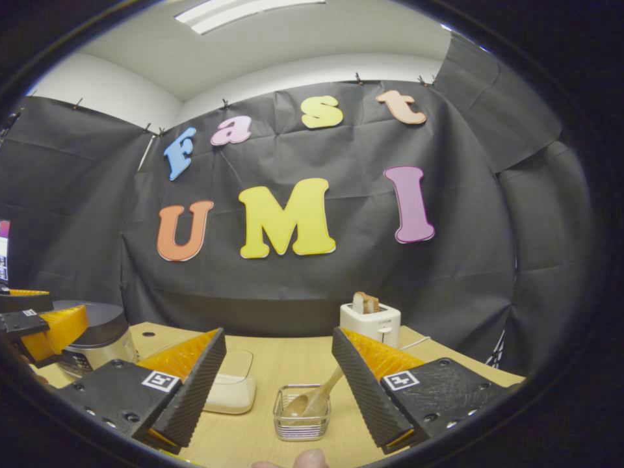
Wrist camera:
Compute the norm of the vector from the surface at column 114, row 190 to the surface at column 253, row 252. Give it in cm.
100.2 centimetres
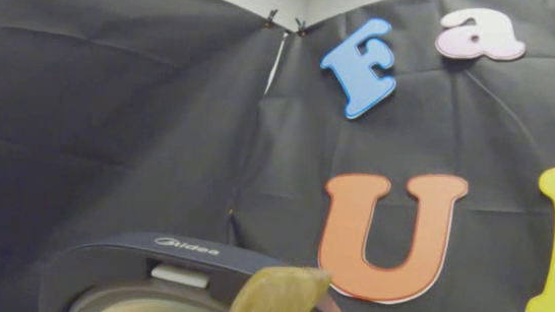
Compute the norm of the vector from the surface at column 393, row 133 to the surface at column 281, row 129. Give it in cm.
37.7 centimetres
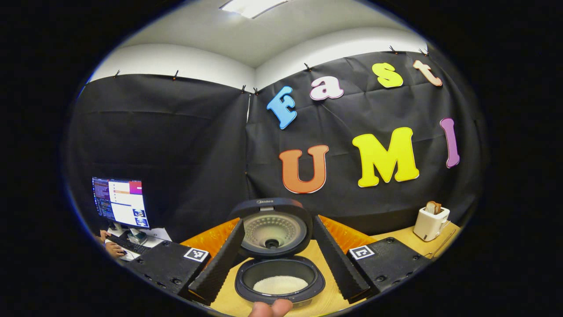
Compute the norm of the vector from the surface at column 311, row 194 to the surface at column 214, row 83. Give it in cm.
116.9 centimetres
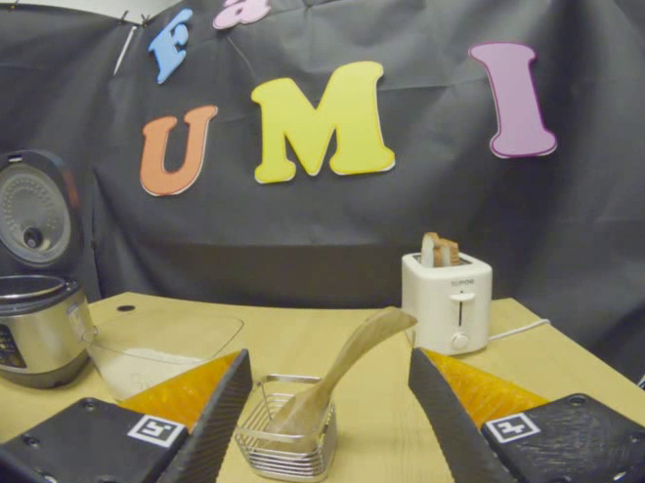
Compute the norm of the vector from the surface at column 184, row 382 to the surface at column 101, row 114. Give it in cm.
140.5 centimetres
